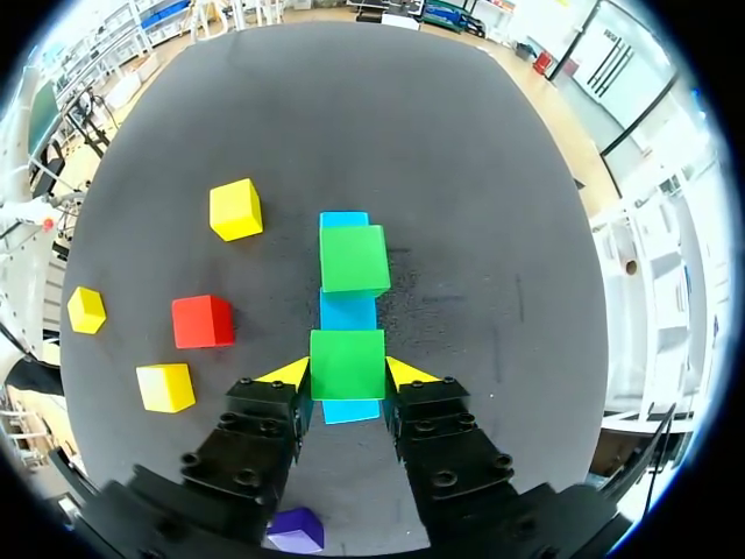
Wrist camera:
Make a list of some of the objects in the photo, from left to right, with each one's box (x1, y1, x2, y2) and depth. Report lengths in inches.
1. red cube: [172, 295, 235, 348]; 4.7 in
2. yellow cube: [210, 178, 263, 241]; 5.6 in
3. blue block: [319, 211, 369, 227]; 5.6 in
4. blue block: [319, 290, 377, 331]; 5.1 in
5. blue block: [321, 401, 379, 424]; 4.5 in

